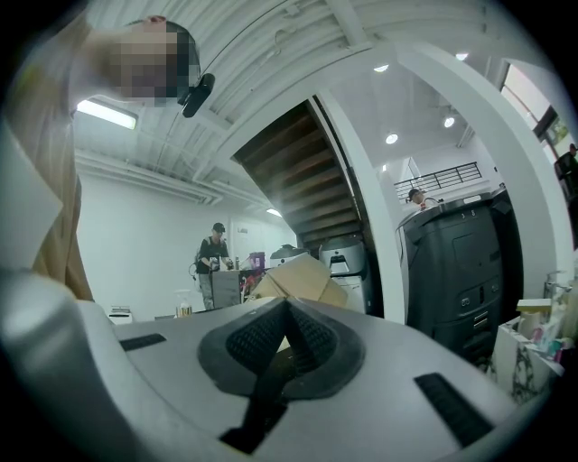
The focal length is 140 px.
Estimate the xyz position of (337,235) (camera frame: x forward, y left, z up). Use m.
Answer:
(2.531, -0.928, -0.121)

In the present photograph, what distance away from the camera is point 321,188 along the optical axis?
2067 mm

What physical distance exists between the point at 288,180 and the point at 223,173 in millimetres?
1244

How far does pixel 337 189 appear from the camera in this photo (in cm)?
197.6

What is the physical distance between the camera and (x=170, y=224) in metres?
2.144

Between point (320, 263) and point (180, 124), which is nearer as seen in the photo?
point (320, 263)

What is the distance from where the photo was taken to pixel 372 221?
636mm

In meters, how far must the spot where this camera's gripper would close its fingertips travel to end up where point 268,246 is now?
3.869

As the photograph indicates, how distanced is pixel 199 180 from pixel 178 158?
541mm

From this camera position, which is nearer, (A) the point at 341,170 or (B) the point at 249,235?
(A) the point at 341,170

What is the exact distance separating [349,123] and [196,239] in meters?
3.031

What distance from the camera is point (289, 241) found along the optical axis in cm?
463.0

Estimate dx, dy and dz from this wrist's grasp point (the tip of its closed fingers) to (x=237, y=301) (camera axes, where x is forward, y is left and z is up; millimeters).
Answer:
(916, 418, -551)

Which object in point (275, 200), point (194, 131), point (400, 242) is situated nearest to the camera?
point (400, 242)

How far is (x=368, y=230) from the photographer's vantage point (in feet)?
7.202

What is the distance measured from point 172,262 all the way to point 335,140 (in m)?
3.469

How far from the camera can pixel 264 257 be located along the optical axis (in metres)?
1.430

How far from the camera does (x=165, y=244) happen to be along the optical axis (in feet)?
6.575

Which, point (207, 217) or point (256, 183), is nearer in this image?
point (256, 183)

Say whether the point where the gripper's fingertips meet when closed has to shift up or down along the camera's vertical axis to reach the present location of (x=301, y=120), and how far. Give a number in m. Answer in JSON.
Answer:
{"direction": "up", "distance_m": 1.336}

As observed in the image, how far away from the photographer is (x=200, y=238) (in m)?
2.540

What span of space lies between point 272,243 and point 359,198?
8.832 feet

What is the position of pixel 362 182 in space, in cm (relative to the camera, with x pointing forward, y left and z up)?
(69.0, -41.3, 26.4)

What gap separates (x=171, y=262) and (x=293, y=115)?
3061 mm

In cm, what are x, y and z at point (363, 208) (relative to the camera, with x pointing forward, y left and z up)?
(227.0, -134.5, 37.6)

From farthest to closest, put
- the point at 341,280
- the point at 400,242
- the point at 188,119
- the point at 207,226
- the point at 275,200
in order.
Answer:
the point at 207,226 → the point at 275,200 → the point at 188,119 → the point at 341,280 → the point at 400,242

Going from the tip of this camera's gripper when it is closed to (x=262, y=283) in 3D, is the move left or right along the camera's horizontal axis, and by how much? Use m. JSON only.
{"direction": "left", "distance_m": 0.132}
